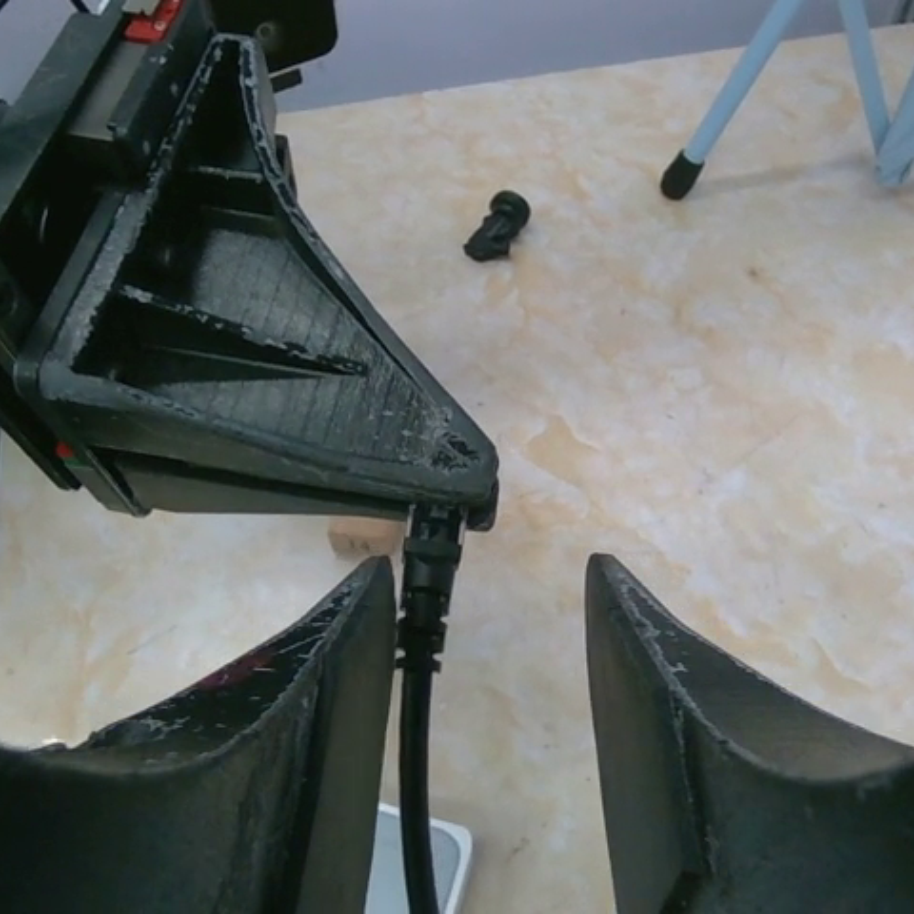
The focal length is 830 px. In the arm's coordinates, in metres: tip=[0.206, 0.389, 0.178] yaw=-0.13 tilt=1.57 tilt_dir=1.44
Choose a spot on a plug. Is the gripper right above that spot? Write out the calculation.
Plug: at (427, 549)
Where the gripper would land: (477, 843)
Gap right in the image ≈ -0.012 m
Gap up in the image ≈ 0.008 m
Image right, in the arm's axes = (cos(yaw), sin(yaw)) = (cos(-0.13), sin(-0.13)) = (0.992, -0.130)
Image up, in the arm's axes = (-sin(yaw), cos(yaw)) = (0.130, 0.992)
Move = gap right * image right + gap up * image up = -0.012 * (0.992, -0.130) + 0.008 * (0.130, 0.992) = (-0.011, 0.009) m
Goal = tip + move = (0.206, 0.389) + (-0.011, 0.009) = (0.195, 0.398) m
Distance to move = sqrt((-0.011)^2 + 0.009^2) = 0.014 m
Lined up (within 0.02 m)? 0.014 < 0.02, so yes
